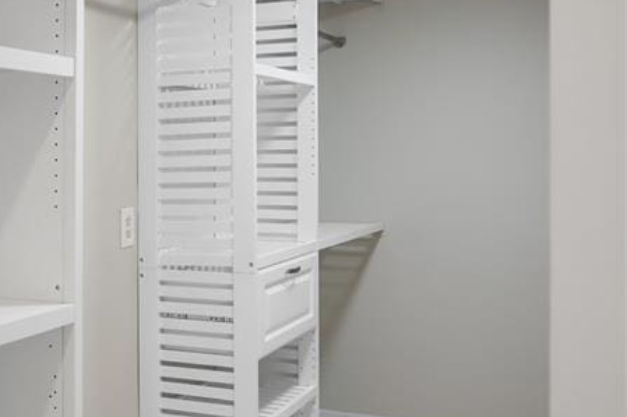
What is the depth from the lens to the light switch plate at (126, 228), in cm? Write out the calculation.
Edge pixels: (128, 207), (128, 248)
Physical size parallel to the image plane ~ 13.1 cm
Apparent size = 248 - 207 = 41 px
Focal length ~ 850 px
Distance = focal length * physical size / apparent size = 850 * 13.1 / 41 = 271.6 cm
